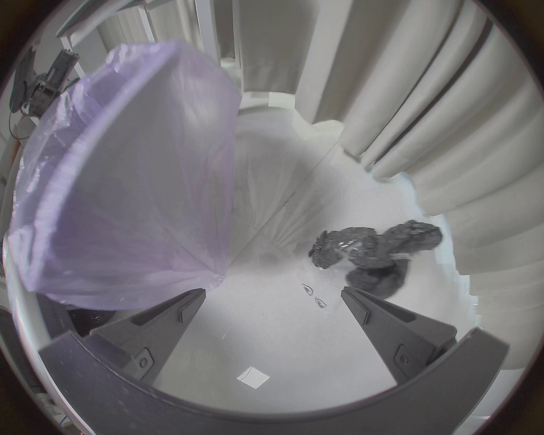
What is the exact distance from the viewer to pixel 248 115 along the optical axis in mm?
342

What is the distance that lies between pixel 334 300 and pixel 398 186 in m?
0.35

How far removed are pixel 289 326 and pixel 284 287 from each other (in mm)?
75

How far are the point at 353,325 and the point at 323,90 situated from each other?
1.535ft

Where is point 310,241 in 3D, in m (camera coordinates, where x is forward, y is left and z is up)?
(0.264, -0.070, -0.044)

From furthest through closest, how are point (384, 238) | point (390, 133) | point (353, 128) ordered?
point (353, 128)
point (390, 133)
point (384, 238)

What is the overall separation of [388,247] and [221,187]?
0.931 feet

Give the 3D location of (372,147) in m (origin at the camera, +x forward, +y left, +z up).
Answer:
(0.246, -0.204, 0.143)

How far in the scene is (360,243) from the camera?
0.511 ft

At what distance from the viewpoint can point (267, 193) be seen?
0.931 ft

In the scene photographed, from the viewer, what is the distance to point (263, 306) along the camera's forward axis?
9.09 inches

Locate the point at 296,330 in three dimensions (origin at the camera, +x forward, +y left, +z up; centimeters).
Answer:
(22.1, -4.3, -20.0)

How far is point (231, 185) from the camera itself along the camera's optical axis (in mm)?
285

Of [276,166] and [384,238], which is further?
[276,166]

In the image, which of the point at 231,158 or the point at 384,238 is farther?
the point at 231,158

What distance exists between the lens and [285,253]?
0.26 meters

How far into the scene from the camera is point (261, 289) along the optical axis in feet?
0.78

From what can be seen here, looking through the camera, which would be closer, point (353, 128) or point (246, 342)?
point (246, 342)

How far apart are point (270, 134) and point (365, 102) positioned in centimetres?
21.7

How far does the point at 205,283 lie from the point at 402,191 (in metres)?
0.52

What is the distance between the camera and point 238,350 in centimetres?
20.3

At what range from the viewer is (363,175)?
1.028 feet

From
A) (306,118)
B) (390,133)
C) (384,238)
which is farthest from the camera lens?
(306,118)
